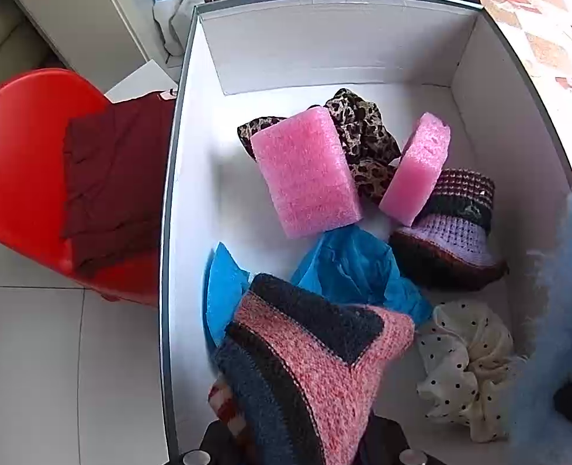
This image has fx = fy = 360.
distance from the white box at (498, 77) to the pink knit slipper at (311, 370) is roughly 9.2 in
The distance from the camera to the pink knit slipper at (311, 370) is 3.1 in.
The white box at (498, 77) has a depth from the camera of 7.9 in.
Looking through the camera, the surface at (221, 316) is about 7.4 in away.
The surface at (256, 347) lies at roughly 3.4 in from the camera.
